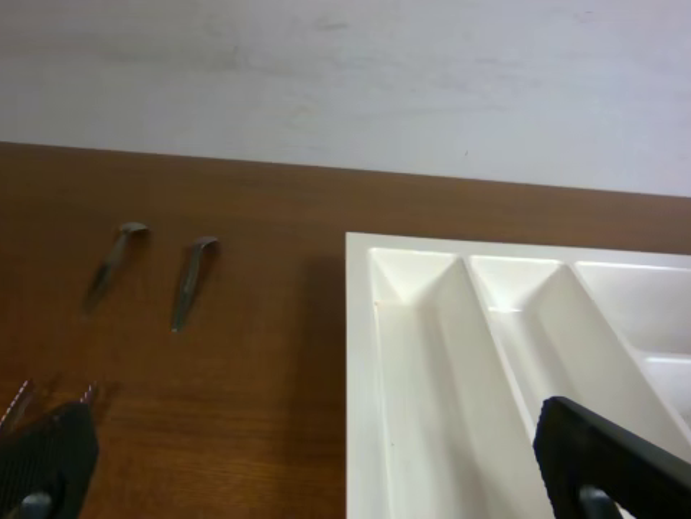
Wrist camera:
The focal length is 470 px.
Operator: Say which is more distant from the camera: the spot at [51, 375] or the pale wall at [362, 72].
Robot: the pale wall at [362, 72]
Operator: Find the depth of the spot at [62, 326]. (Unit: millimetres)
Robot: 333 millimeters
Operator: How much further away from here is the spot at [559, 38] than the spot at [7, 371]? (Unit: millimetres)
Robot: 243 millimeters
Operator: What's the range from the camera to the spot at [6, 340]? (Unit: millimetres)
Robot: 315 millimeters
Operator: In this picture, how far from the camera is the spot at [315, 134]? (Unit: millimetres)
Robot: 600 millimeters
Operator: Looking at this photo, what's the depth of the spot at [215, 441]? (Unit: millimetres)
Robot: 267 millimeters
